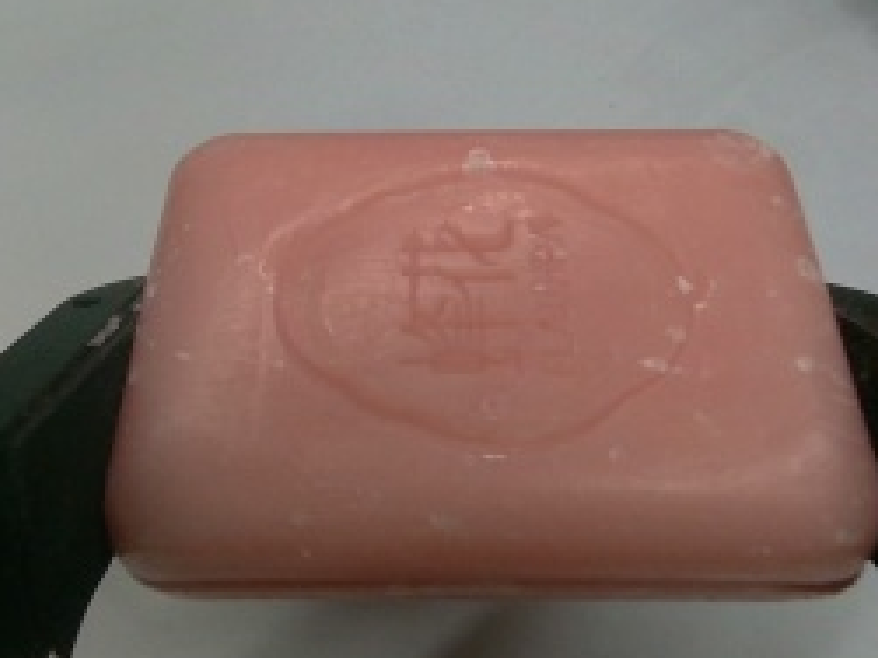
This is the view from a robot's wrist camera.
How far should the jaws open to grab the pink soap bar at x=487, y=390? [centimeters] 4.9cm
